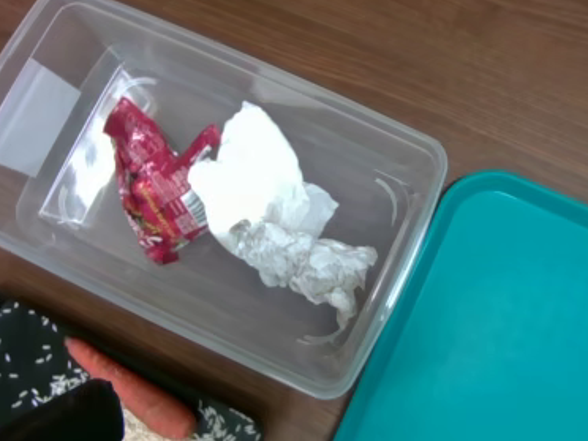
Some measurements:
Query: Check: the red wrapper located at column 163, row 207 lies to the left of the end effector?
Result: yes
Query: Give the lateral move that would center the gripper on the carrot located at column 160, row 410.
Result: left 0.161 m
Query: tcp to the red wrapper located at column 163, row 207 along the approach axis, how far
Result: about 0.302 m
Query: How far away along the pointing direction is the carrot located at column 160, row 410 from the gripper fingertips?
Result: about 0.224 m
